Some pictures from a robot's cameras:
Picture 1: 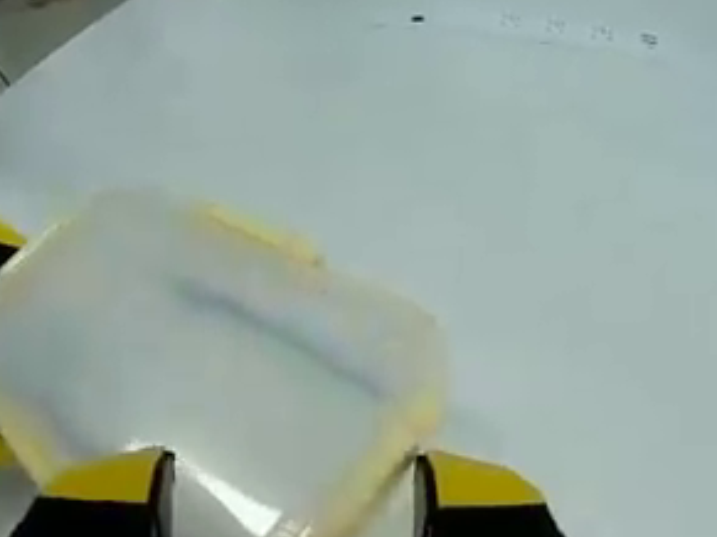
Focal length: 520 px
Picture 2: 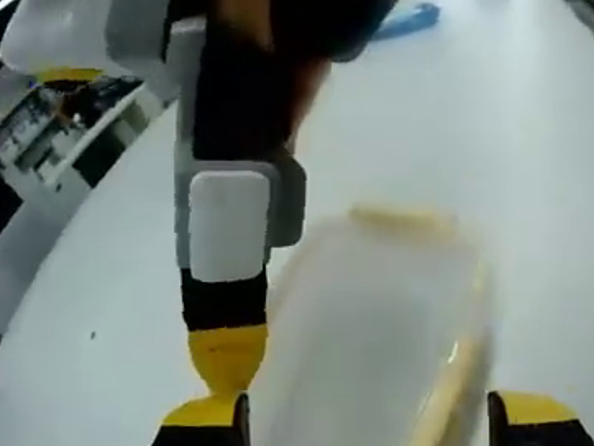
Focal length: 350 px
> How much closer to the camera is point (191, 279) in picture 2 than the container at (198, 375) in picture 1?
108 millimeters.
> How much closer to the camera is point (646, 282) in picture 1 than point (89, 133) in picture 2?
2198 millimeters.
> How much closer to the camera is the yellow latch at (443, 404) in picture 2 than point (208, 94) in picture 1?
236 millimeters.
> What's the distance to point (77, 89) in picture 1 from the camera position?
460 millimeters.
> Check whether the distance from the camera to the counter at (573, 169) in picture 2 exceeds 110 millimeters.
Yes.
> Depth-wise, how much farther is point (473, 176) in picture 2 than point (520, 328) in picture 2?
96 millimeters.
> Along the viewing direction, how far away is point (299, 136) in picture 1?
334 millimeters.
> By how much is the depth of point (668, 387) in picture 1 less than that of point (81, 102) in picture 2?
2559 millimeters.
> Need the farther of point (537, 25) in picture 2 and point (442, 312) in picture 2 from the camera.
Point (537, 25) in picture 2.
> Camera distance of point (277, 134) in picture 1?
340 millimeters.
